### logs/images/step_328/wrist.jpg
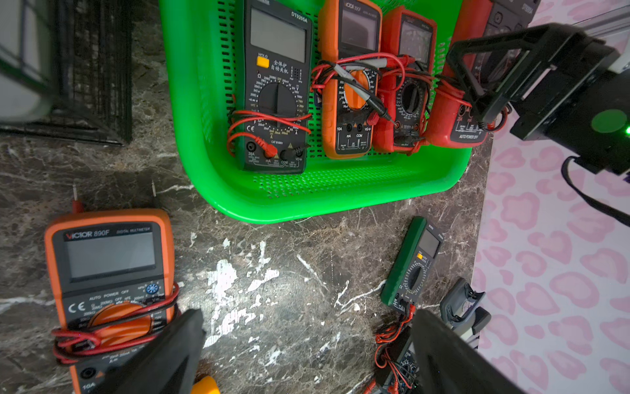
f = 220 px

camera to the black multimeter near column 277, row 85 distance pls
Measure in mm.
Approximately 229 mm.
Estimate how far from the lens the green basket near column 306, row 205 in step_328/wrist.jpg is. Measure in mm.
Approximately 199 mm.
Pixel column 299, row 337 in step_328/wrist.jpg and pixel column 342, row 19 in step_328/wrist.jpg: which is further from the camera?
Pixel column 299, row 337 in step_328/wrist.jpg.
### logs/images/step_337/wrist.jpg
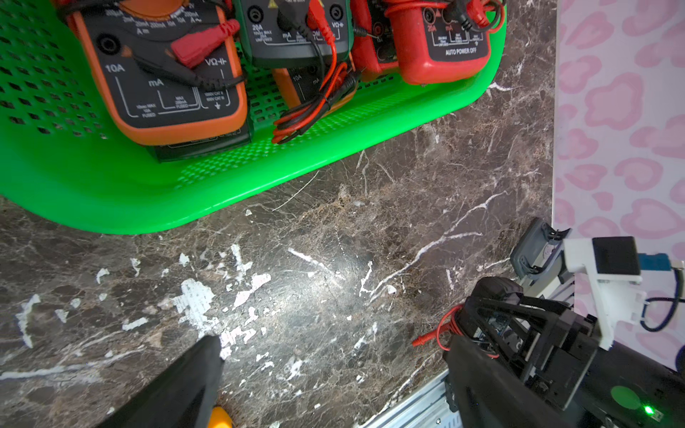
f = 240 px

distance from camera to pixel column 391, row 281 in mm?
Approximately 336 mm.
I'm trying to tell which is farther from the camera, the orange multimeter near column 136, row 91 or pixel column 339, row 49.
Pixel column 339, row 49.
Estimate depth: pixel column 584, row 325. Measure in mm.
Approximately 214 mm.
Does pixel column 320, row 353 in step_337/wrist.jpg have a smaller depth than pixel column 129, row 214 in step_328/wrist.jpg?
No.
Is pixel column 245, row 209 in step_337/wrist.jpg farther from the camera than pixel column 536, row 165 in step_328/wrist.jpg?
No.
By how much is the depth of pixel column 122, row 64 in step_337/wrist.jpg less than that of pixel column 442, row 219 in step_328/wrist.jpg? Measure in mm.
350 mm.
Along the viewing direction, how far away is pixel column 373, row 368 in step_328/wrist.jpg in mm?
Approximately 433 mm.
